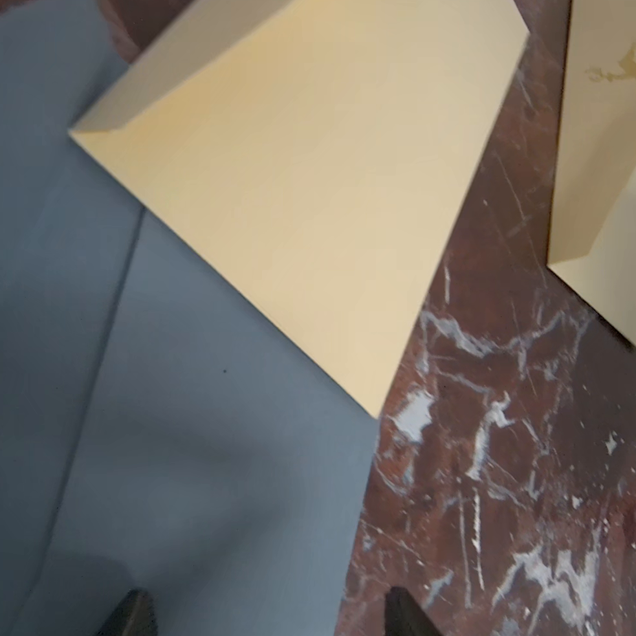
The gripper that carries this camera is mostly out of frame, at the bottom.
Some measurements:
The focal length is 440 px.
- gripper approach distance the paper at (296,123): 3 in
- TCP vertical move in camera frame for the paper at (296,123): up
